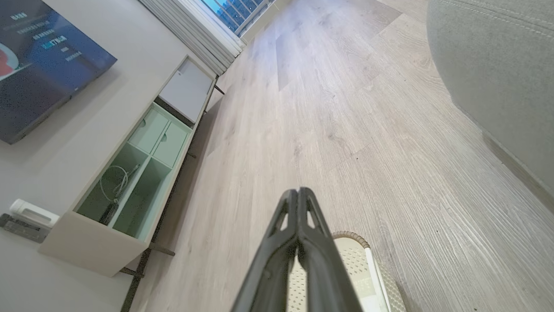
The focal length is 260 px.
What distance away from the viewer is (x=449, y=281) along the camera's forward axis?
44.0 centimetres

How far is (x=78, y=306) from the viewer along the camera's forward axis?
1254 millimetres

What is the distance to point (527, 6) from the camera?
8.59 inches

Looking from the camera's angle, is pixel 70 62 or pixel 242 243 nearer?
pixel 242 243

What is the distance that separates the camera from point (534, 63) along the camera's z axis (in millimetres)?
210

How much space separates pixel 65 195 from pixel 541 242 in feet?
6.338

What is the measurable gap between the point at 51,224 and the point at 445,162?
1690 mm

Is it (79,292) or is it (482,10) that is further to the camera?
(79,292)

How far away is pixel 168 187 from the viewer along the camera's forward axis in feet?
5.078

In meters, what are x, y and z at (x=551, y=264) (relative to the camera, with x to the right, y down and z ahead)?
(0.417, 0.165, 0.349)

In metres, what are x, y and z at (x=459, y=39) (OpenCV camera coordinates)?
(0.235, -0.151, 0.310)

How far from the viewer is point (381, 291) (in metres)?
0.381

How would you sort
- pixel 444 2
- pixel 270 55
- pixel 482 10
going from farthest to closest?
pixel 270 55, pixel 444 2, pixel 482 10

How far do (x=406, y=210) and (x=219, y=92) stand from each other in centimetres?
285.5

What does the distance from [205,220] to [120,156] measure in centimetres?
67.7

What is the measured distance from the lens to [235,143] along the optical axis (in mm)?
1705

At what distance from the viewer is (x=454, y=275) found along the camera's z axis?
44.0cm

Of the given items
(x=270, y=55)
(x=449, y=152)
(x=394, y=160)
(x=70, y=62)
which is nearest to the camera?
(x=449, y=152)

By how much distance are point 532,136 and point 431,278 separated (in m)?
0.332

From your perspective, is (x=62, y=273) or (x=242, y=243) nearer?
(x=242, y=243)

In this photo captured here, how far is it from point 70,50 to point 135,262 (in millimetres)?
1636

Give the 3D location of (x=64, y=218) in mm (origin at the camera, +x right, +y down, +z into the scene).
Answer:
(-864, 255, 1094)

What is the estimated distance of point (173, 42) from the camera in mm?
3464
